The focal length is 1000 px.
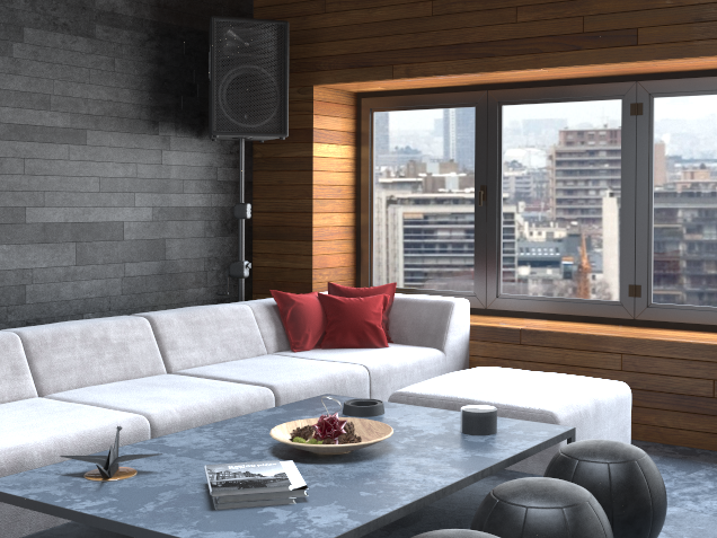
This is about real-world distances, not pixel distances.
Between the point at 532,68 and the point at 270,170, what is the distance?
197cm

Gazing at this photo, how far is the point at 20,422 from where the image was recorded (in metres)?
3.68

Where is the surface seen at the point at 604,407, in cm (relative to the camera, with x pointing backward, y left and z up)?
(-412, -102, -58)

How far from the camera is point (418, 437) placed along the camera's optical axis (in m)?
3.42

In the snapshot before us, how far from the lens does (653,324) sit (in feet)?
18.1

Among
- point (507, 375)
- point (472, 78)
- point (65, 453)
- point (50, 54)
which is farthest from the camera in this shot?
point (472, 78)

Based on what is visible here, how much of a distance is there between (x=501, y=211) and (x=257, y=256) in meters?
1.65

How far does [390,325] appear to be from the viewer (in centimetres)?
567

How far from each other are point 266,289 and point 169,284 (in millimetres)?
738

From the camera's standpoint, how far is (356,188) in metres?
6.69

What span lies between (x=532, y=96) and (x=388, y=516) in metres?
3.80

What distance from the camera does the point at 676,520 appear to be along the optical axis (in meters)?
3.85

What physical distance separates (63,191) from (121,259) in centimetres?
54

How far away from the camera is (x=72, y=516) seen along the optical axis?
267cm

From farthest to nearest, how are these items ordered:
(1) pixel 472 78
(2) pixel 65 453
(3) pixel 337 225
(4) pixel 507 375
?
(3) pixel 337 225 → (1) pixel 472 78 → (4) pixel 507 375 → (2) pixel 65 453

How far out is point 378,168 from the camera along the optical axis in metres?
6.59

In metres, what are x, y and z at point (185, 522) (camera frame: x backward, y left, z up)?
(-2.55, 0.43, -0.63)

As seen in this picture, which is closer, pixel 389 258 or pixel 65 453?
pixel 65 453

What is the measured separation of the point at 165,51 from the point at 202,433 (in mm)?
3124

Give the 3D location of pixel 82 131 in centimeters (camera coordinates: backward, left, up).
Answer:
(-551, 149, 75)

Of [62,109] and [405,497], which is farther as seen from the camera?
[62,109]

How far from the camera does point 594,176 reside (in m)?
5.69

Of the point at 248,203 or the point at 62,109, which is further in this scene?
the point at 248,203
